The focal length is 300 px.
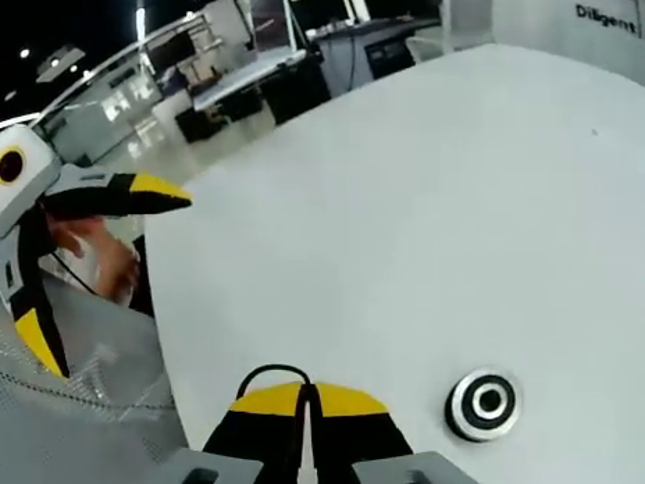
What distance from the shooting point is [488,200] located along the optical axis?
244 mm

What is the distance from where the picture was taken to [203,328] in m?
0.234

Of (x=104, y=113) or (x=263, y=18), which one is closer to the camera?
(x=263, y=18)

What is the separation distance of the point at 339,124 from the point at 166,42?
3537mm

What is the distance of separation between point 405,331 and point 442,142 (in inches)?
10.26

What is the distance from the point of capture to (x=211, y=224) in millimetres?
354

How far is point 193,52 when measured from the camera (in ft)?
9.036

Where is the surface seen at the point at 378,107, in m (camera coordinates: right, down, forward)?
(0.102, -0.238, 0.477)

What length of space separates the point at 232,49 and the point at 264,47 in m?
4.366

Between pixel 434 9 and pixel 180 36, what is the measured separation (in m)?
2.824

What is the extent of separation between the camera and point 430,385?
15.3 cm

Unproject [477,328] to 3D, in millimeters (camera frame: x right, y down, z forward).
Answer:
(102, 57, 168)

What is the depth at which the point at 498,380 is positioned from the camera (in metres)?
0.124

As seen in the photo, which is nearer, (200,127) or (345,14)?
(345,14)

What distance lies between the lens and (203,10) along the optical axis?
344.4 centimetres

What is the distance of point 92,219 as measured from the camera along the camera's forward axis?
0.182 m

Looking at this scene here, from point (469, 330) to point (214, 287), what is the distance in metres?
0.225

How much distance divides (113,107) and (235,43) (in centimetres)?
244.8

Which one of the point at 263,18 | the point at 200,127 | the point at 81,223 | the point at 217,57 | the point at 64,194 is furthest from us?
the point at 217,57

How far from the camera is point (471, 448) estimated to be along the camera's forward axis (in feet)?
0.382

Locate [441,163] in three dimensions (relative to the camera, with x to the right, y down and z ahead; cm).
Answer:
(13.6, -8.8, 30.6)

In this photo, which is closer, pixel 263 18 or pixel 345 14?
pixel 263 18

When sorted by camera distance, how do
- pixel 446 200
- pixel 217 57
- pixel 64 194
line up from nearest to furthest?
pixel 64 194
pixel 446 200
pixel 217 57
